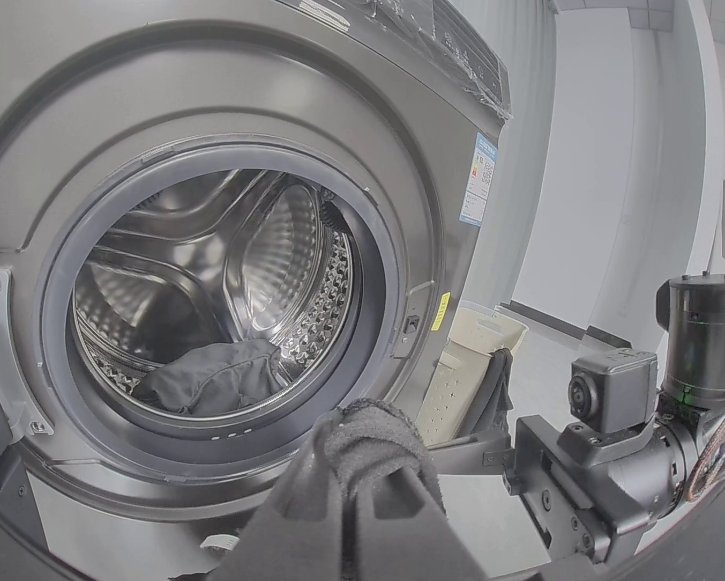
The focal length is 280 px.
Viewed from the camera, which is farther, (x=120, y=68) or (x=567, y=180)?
(x=567, y=180)

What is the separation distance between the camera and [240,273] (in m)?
0.47

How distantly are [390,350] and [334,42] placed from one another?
1.000 ft

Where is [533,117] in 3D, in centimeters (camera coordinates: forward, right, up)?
(162.7, 127.7, 122.1)

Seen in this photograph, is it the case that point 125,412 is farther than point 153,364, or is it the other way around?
point 153,364

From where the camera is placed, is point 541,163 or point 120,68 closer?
point 120,68

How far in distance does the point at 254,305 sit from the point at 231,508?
0.35 metres

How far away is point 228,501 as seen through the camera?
0.26m

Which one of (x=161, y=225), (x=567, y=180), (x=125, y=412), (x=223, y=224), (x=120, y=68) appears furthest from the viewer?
(x=567, y=180)

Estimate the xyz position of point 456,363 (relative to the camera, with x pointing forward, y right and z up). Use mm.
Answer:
(622, 217, -169)

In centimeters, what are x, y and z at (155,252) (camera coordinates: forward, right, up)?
(36.1, -31.9, 5.4)

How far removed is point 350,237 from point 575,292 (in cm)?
242.9

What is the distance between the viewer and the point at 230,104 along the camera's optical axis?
13.9cm

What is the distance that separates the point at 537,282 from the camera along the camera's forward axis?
7.124 feet

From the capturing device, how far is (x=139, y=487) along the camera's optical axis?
187mm

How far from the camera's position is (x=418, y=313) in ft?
1.13

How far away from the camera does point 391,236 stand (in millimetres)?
266

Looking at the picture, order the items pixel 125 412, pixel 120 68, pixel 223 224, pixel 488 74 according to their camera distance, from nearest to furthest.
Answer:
pixel 120 68
pixel 125 412
pixel 488 74
pixel 223 224

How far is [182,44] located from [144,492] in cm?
37.3

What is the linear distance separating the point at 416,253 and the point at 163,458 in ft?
1.07

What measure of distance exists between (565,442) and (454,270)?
264mm

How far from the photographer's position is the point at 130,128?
4.28 inches

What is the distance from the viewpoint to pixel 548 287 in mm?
2113
